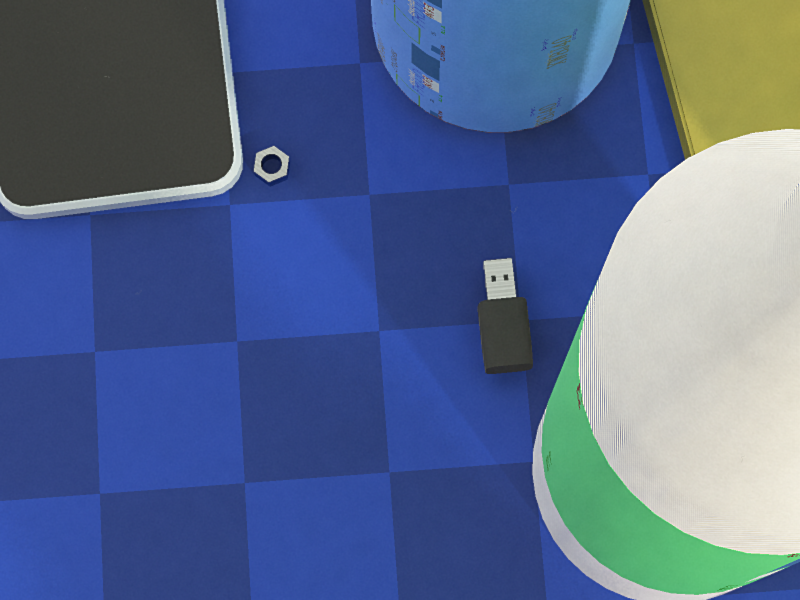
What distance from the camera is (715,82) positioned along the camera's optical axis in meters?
0.525

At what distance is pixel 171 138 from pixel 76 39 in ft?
0.139

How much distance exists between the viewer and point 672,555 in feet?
1.282

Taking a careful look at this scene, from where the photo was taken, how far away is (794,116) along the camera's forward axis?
52.2cm

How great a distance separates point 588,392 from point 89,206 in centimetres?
21.8

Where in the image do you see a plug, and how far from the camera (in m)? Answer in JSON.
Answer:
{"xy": [504, 321], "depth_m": 0.508}

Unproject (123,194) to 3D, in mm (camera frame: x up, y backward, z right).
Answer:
(31, -521, -80)

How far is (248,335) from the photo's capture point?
0.519 metres

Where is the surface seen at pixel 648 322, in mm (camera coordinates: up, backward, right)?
(-4, -312, 43)

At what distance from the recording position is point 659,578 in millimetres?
435

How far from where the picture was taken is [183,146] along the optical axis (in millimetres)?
524

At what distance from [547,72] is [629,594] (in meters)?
0.144

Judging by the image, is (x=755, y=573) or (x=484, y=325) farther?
(x=484, y=325)

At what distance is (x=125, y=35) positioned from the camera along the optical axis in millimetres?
532

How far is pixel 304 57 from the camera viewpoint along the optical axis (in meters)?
0.539

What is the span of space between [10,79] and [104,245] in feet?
0.185

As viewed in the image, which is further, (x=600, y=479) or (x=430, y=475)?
(x=430, y=475)

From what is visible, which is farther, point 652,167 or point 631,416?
point 652,167
